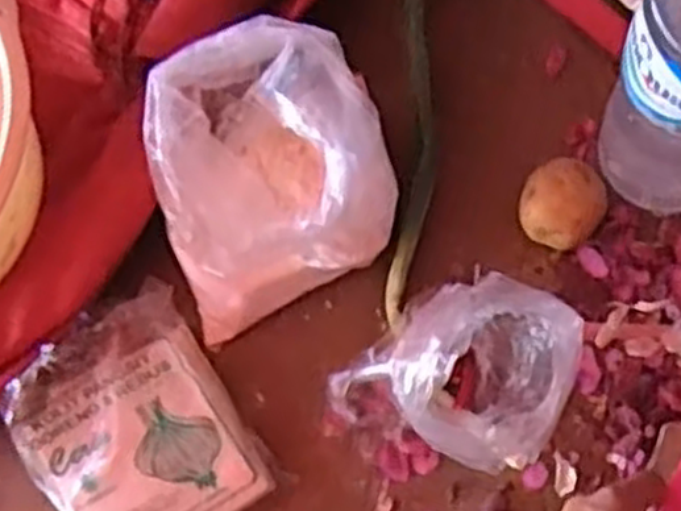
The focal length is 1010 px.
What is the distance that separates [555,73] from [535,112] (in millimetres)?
29

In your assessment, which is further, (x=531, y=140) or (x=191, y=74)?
(x=531, y=140)

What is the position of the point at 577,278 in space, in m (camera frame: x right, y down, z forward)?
(0.148, 0.014, 0.620)

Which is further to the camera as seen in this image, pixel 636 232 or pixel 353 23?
pixel 353 23

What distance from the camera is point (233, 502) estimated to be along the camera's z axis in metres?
0.597

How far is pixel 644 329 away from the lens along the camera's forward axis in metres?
0.605

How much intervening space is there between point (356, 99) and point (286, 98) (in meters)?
0.041

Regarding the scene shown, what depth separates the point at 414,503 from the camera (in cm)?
60.7

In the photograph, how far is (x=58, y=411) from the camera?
596mm

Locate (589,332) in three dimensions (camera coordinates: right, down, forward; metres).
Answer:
(0.153, 0.048, 0.611)

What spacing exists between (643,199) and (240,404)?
0.285 m

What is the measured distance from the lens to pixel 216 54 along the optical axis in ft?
1.845

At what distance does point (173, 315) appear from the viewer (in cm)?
64.0

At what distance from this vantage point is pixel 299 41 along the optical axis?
555mm

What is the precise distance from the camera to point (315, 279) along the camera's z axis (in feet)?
2.079

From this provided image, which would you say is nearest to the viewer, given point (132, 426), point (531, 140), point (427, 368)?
point (427, 368)

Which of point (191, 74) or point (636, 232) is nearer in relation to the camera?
point (191, 74)

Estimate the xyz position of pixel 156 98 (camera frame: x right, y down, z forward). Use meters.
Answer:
(-0.095, -0.082, 0.545)

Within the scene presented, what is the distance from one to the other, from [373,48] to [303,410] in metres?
0.241

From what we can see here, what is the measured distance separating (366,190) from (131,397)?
180 millimetres

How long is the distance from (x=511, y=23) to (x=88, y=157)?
0.280 metres

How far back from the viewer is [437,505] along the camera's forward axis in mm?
606

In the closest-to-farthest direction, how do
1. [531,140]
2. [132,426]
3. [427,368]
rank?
[427,368], [132,426], [531,140]
